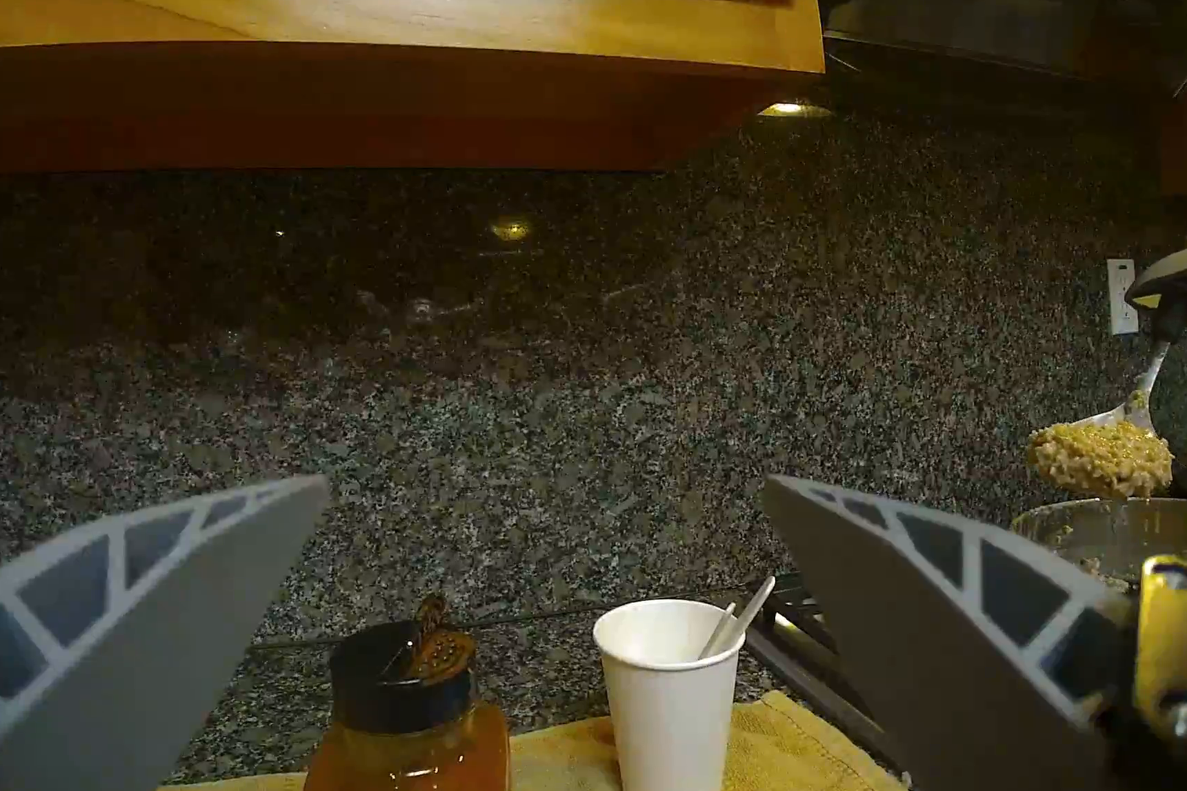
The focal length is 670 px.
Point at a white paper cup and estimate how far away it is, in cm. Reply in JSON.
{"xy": [669, 694], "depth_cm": 34.1}
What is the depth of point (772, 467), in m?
0.73
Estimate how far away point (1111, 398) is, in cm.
87.7
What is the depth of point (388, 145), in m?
0.58
